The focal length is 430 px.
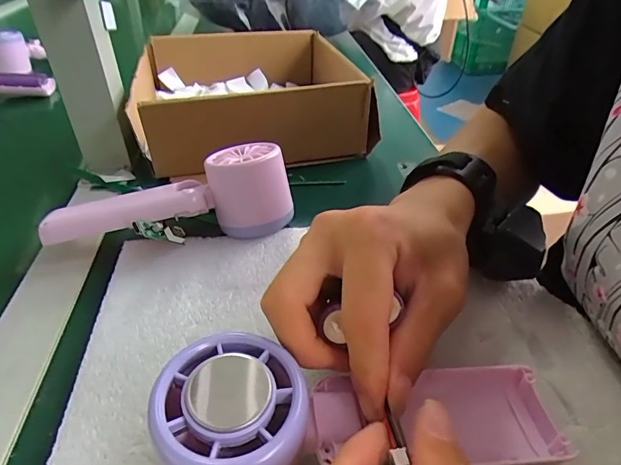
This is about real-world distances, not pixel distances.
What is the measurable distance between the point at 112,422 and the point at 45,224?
0.484ft

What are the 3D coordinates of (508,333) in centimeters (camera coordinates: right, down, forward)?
(11.2, 5.7, 24.1)

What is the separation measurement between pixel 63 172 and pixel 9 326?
501 millimetres

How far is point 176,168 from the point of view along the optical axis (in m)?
0.416

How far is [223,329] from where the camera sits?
244mm

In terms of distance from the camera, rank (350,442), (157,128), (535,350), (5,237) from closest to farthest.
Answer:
(350,442)
(535,350)
(157,128)
(5,237)

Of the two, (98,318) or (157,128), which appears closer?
(98,318)

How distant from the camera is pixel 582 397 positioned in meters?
0.210

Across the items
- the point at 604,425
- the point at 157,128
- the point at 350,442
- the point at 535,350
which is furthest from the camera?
the point at 157,128

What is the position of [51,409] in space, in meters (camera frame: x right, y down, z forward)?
(-0.130, 0.089, 0.215)

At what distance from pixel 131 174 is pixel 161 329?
0.645ft

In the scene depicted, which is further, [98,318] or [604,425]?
[98,318]

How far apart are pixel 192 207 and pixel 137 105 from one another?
0.108 meters

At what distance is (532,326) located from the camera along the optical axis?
0.243 meters

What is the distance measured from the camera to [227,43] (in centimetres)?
50.1

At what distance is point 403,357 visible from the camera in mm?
168

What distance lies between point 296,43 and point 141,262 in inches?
14.94

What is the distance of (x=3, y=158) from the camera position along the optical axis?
62.5cm

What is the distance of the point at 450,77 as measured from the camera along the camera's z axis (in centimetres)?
256.5

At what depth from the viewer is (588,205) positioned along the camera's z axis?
0.219 metres

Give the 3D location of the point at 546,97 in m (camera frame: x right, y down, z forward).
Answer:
(0.146, -0.084, 0.264)

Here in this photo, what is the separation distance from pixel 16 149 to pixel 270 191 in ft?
1.701
